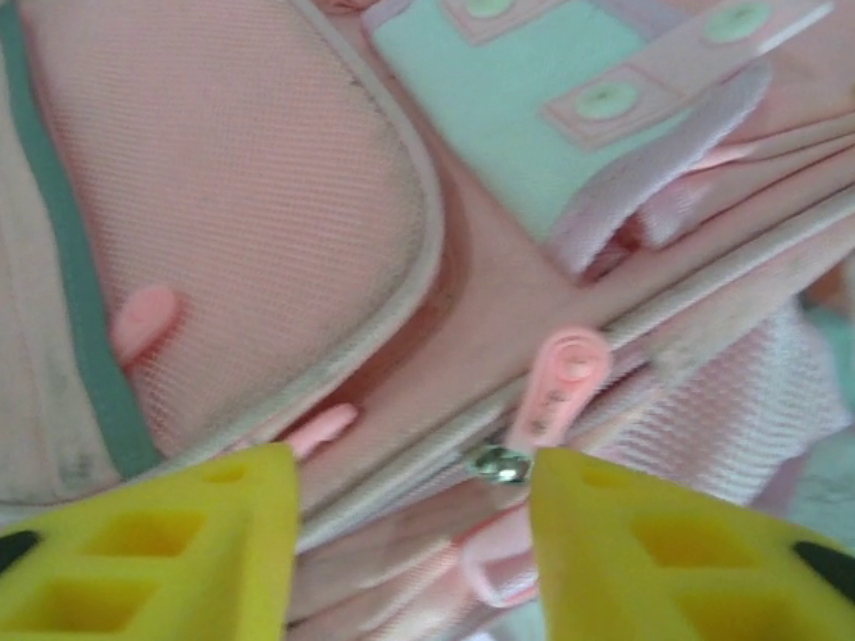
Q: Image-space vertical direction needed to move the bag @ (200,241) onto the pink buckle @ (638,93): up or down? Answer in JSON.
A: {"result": "up"}
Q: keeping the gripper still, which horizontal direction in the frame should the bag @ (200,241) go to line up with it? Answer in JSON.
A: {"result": "right"}
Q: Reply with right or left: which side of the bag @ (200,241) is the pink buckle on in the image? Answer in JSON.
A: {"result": "right"}
